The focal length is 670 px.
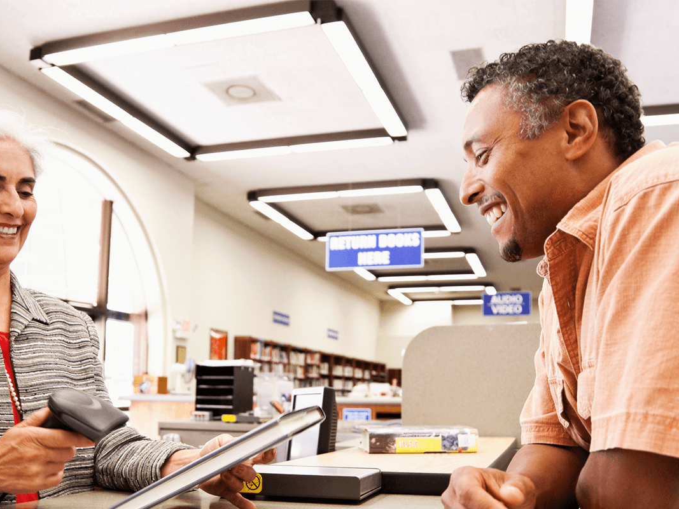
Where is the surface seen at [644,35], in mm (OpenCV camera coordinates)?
(2222, -1595, 4803)

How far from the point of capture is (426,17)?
4672mm

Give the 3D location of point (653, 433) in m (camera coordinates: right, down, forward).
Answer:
(0.29, 0.16, 0.60)

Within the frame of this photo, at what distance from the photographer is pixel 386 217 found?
996 centimetres

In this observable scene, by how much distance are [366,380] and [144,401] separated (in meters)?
10.4

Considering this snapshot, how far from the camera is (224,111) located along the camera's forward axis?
6.24m

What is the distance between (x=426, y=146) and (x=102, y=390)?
587cm

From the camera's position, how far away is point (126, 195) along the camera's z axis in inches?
281

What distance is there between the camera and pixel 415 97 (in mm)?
5948

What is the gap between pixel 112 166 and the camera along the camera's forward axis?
22.7ft

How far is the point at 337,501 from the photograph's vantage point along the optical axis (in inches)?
40.0

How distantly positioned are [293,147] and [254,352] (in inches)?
173

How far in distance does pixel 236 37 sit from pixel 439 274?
980 cm

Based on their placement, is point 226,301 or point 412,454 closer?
point 412,454

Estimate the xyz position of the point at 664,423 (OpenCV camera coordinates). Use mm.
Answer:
(292, 152, 594)

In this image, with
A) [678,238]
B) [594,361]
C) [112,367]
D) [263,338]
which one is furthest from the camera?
[263,338]

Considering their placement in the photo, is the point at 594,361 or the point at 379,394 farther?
the point at 379,394

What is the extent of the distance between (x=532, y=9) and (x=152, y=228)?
4.80 m

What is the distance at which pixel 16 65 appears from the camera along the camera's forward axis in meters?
5.53

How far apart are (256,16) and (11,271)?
3.24 metres

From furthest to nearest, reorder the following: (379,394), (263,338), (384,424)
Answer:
(263,338) > (379,394) > (384,424)

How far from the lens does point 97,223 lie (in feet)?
23.4

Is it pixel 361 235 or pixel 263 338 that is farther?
pixel 263 338
